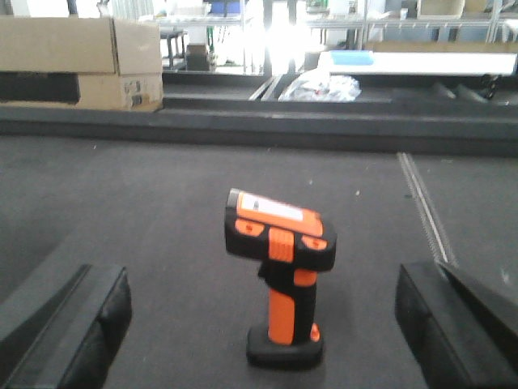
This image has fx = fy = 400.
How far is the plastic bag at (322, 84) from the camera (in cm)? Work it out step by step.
True span: about 27.3 cm
Opposite edges: (291, 84), (359, 86)
Span in pixels = sqrt((359 - 291)^2 + (86 - 84)^2) = 68 px
Distance = focal length * true span / span in pixels = 400 * 27.3 / 68 = 160.6 cm
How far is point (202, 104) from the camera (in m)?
1.221
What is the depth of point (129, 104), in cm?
105.3
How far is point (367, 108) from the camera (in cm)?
112.1
